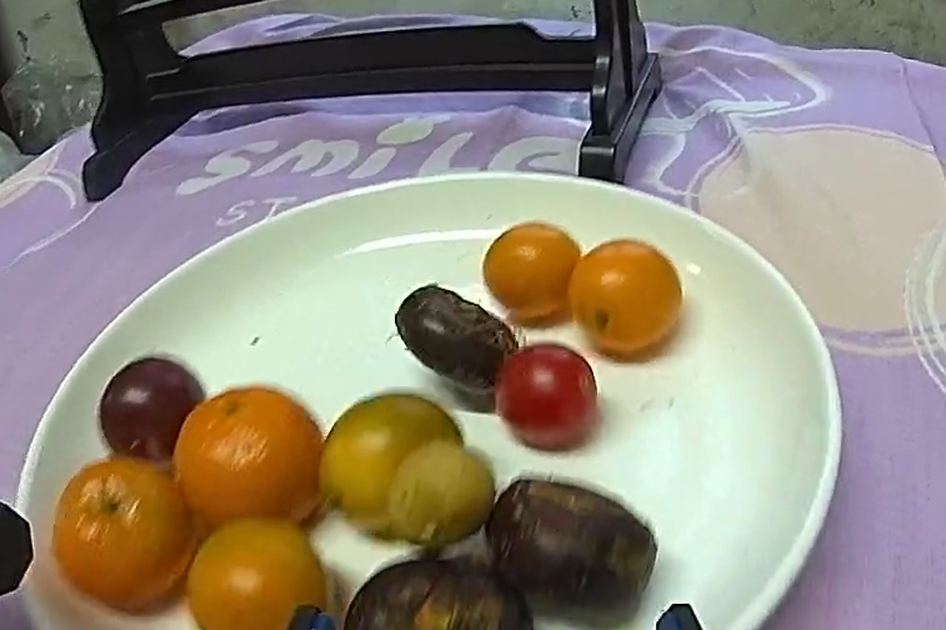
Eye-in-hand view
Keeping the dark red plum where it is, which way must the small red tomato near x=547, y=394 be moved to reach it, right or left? left
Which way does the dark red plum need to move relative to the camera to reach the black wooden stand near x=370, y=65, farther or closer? farther
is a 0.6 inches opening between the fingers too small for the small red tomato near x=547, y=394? yep
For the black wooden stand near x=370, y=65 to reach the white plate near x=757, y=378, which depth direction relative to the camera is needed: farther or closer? closer
